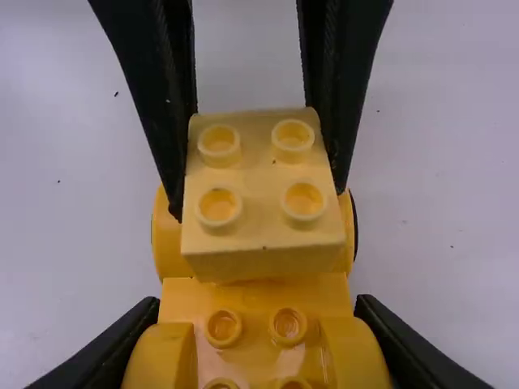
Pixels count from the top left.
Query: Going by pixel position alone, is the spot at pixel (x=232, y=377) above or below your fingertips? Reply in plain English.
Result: The spot at pixel (x=232, y=377) appears below the fingertips in the photo.
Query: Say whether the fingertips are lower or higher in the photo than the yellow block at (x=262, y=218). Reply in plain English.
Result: In the photo, the fingertips appear lower than the yellow block at (x=262, y=218).
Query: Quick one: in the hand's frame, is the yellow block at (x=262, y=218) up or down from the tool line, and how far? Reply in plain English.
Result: A correction of 4.1 cm up.
